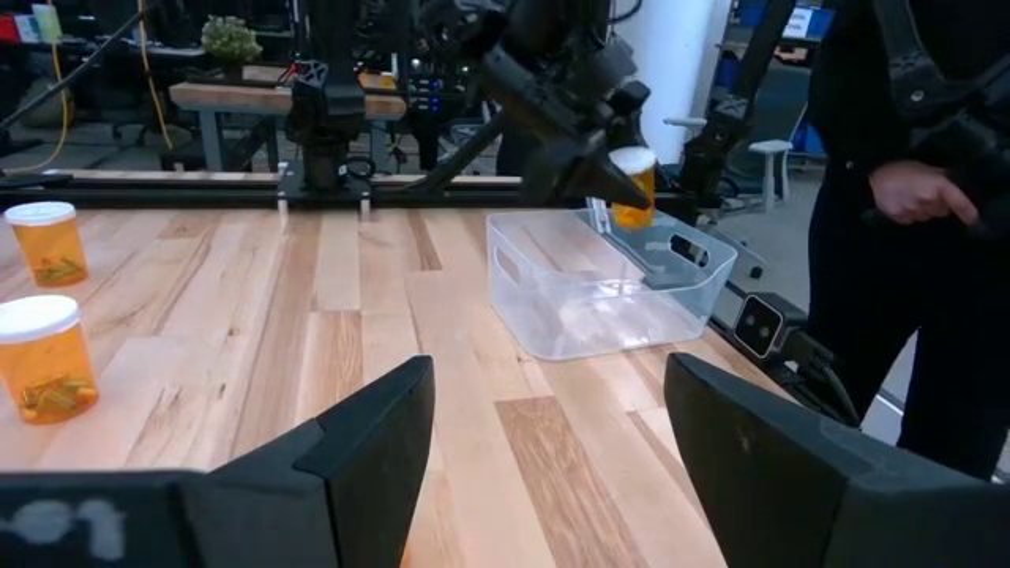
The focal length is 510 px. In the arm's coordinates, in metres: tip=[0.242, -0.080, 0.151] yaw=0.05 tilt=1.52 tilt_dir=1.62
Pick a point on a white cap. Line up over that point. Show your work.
White cap: at (40, 316)
Spot straight below the gripper: below the picture
Gap right in the picture ≈ -0.277 m
Gap up in the picture ≈ 0.171 m
Picture right, in the arm's axes = (cos(yaw), sin(yaw)) = (cos(0.05), sin(0.05)) = (0.999, 0.050)
Picture up, in the arm's axes = (-sin(yaw), cos(yaw)) = (-0.050, 0.999)
Move = gap right × picture right + gap up × picture up = -0.277 × (0.999, 0.050) + 0.171 × (-0.050, 0.999) = (-0.285, 0.157) m
New position = tip + move = (0.242, -0.080) + (-0.285, 0.157) = (-0.043, 0.077) m
Length of the move = √((-0.285)² + 0.157²) = 0.325 m
Lined up before the move (within 0.02 m)? 0.325 ≥ 0.02, so no
